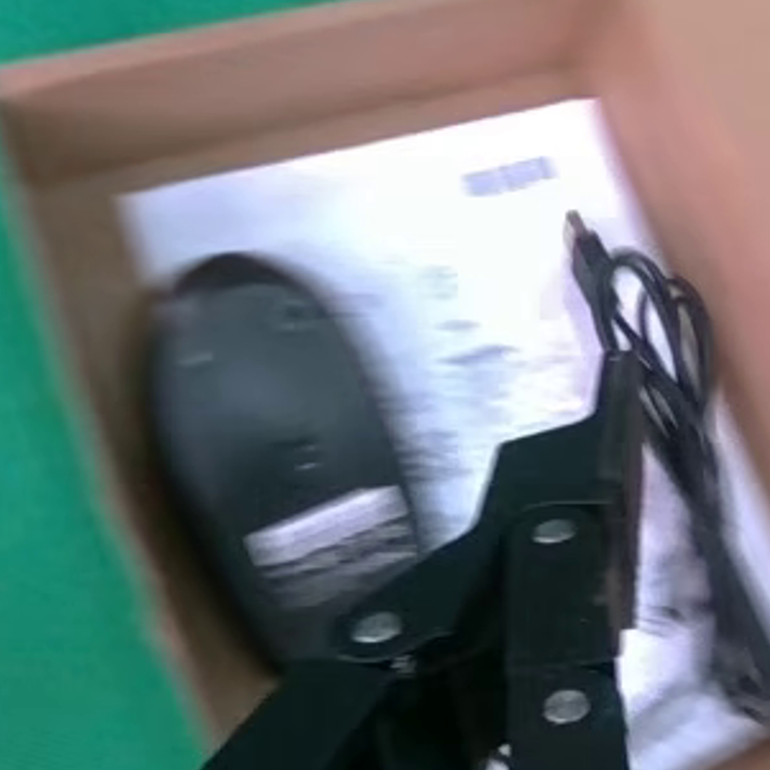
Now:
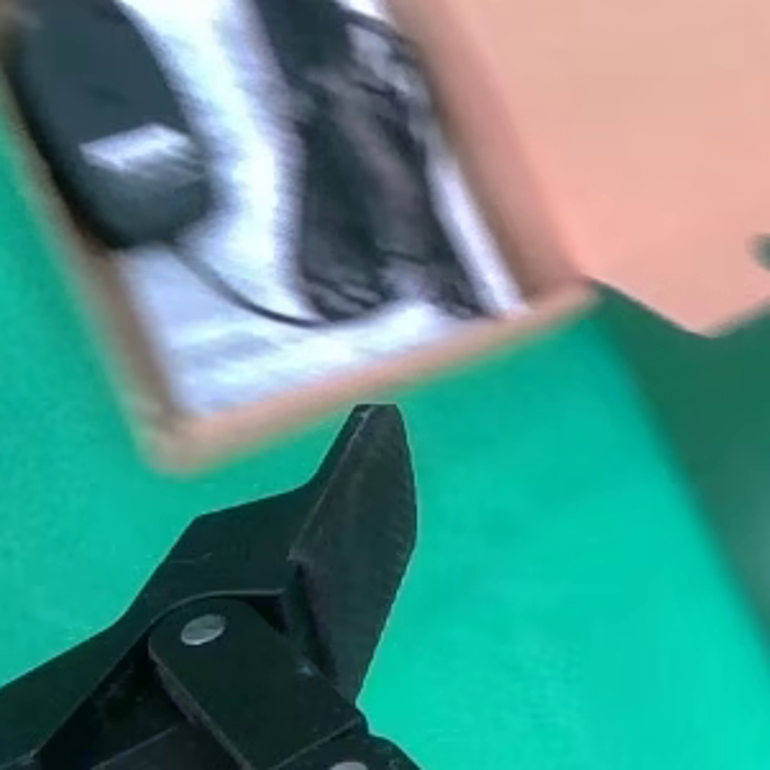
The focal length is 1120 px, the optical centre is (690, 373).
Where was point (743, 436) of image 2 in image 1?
out of view
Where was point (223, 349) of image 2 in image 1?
out of view
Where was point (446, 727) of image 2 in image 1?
out of view
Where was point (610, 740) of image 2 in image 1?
out of view
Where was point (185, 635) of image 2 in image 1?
on the gripper
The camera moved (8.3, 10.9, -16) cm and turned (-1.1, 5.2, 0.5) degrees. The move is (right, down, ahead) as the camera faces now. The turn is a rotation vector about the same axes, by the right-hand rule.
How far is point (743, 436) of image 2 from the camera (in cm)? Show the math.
Match in image 1: out of view, so can't triangulate
Depth by eye ≈ 55.3 cm
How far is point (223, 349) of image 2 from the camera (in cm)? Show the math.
Match in image 1: out of view, so can't triangulate
Depth by eye ≈ 44.6 cm
